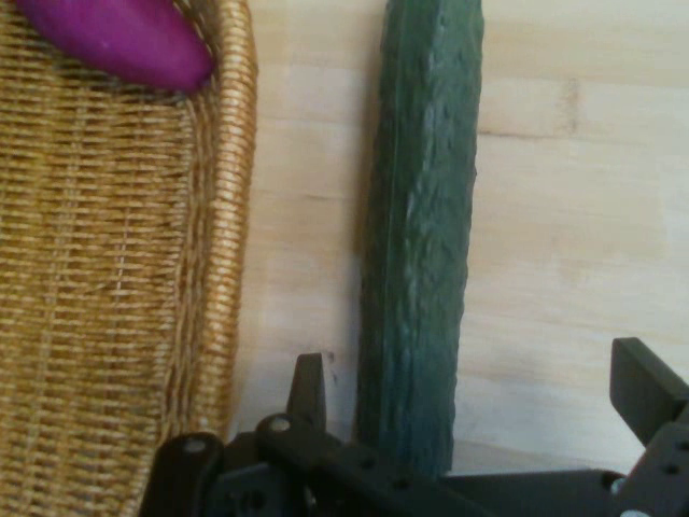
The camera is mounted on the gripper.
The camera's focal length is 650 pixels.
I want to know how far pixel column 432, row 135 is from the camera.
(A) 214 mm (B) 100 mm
(A) 214 mm
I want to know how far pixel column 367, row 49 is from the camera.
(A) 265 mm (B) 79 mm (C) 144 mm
(A) 265 mm
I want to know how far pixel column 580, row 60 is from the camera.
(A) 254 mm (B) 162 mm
(A) 254 mm
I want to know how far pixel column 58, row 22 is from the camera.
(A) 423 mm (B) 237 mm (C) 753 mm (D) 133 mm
(B) 237 mm
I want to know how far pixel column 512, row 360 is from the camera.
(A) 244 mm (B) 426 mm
(A) 244 mm
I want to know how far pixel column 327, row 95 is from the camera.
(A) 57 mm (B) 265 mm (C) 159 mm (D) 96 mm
(B) 265 mm
